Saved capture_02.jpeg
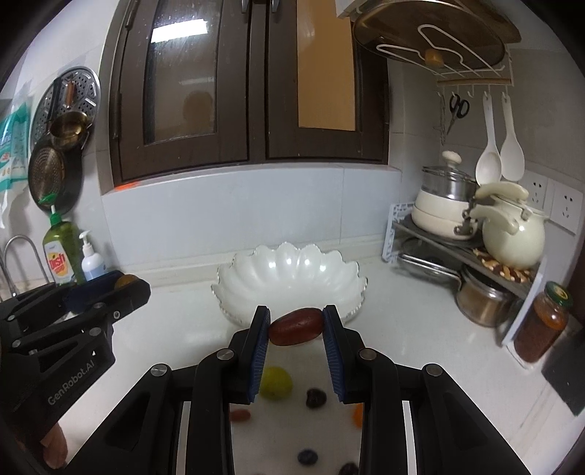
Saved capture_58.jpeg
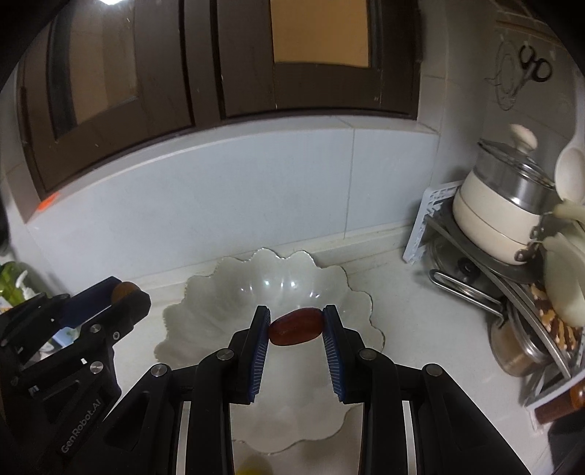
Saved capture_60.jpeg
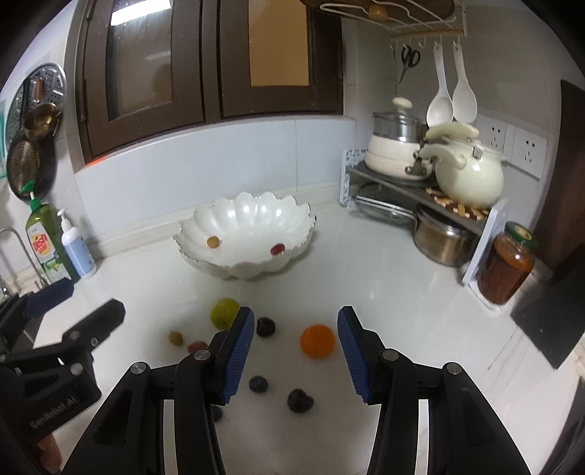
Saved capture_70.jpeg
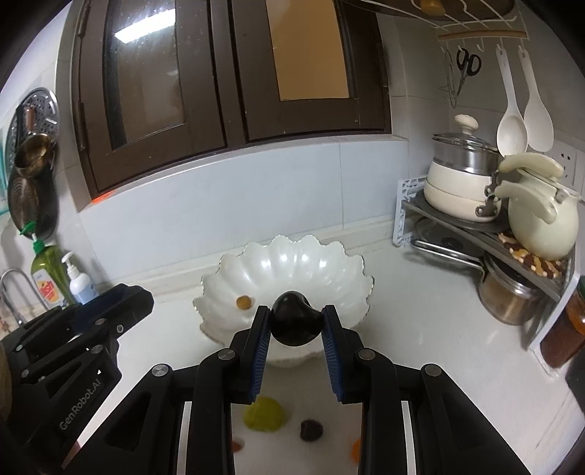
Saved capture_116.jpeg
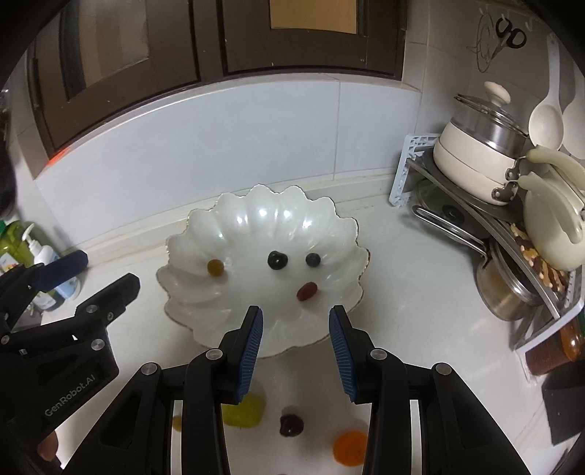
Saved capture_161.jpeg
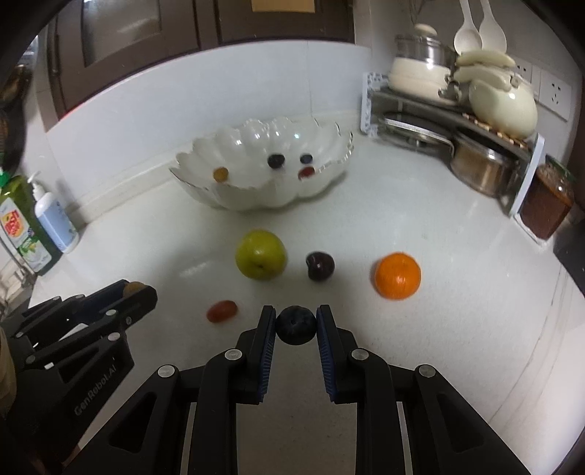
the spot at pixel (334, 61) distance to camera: 38.1 centimetres
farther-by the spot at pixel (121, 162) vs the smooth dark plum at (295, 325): 22.9 centimetres
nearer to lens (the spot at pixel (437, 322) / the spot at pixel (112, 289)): the spot at pixel (112, 289)
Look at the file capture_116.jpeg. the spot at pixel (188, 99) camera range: 24.0 centimetres
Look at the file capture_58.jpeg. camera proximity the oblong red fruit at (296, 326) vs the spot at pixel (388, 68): the oblong red fruit at (296, 326)
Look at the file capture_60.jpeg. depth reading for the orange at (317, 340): 26.1 centimetres
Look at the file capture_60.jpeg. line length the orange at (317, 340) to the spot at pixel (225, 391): 21.2 centimetres
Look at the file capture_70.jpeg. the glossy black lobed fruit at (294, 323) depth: 10.8 centimetres
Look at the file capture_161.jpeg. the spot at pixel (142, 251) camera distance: 26.8 centimetres
